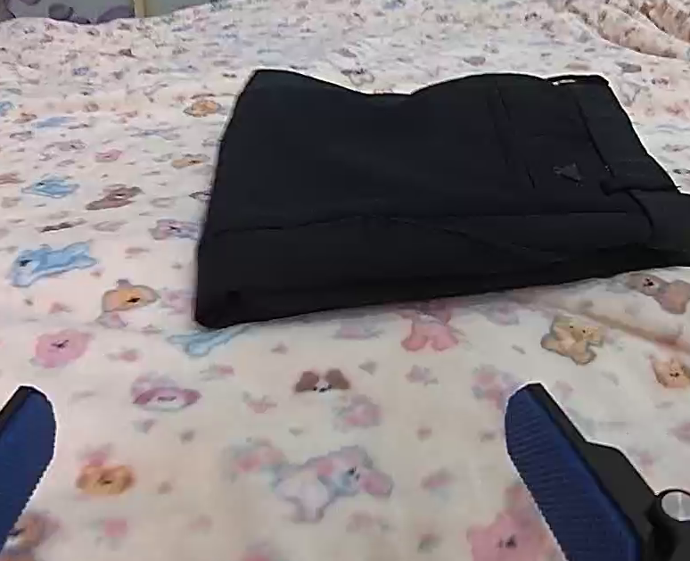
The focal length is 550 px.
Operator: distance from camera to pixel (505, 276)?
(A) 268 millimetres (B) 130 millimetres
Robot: A
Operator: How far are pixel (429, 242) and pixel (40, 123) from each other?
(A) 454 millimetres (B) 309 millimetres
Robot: A
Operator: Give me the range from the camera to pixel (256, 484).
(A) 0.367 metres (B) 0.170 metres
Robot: B
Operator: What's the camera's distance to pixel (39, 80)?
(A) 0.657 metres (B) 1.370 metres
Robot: A
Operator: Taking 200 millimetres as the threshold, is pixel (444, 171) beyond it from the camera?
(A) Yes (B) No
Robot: A
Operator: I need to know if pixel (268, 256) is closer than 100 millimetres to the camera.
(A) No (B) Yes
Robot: A
